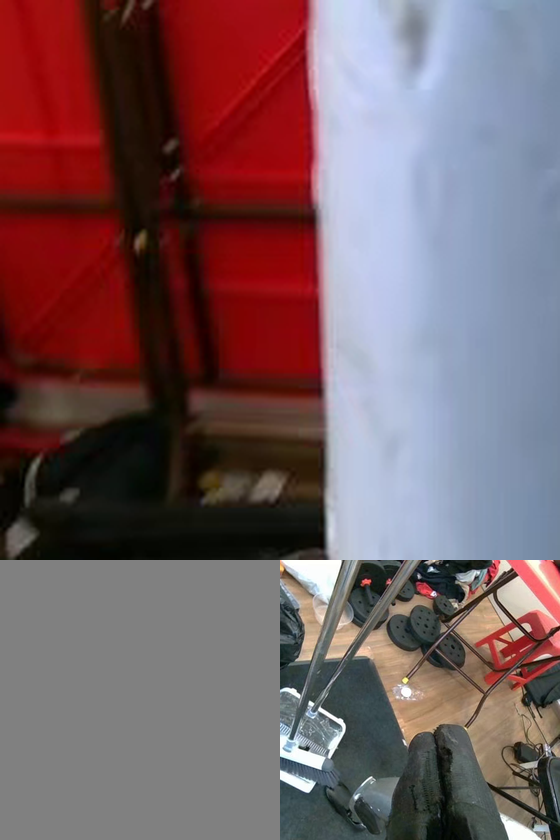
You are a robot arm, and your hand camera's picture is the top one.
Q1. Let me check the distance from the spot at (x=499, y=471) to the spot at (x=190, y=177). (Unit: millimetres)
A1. The distance is about 952 millimetres.

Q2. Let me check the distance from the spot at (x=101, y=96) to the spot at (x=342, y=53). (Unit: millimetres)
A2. The distance is about 873 millimetres.

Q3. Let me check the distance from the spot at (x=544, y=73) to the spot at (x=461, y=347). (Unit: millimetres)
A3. The distance is about 15 millimetres.

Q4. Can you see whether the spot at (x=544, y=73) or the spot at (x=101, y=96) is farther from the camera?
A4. The spot at (x=101, y=96) lies farther out.

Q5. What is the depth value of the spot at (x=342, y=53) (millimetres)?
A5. The camera is 55 millimetres from the spot at (x=342, y=53).

